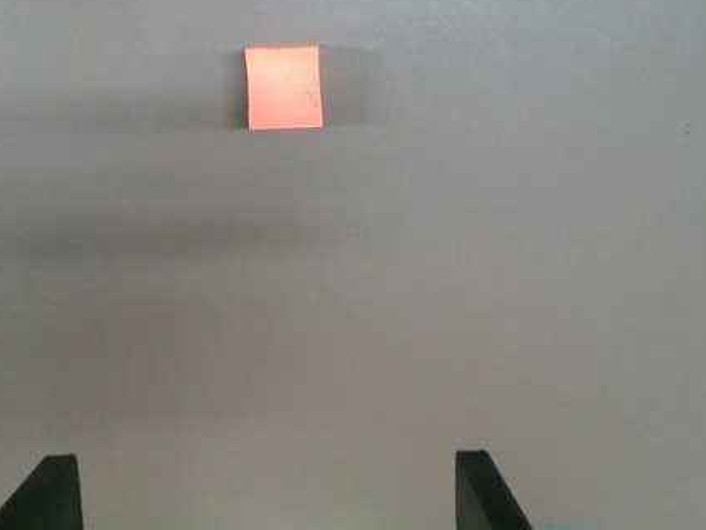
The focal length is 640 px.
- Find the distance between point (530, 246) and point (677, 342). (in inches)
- About 7.3 inches, straight-line.
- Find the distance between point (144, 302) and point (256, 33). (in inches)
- About 10.9 inches, straight-line.
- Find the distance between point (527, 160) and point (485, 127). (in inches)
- About 2.0 inches, straight-line.
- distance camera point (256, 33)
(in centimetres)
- Approximately 53.1 centimetres.
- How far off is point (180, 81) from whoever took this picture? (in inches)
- Estimated at 21.3 inches.
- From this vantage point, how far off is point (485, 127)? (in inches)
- The camera is 22.5 inches from point (485, 127).
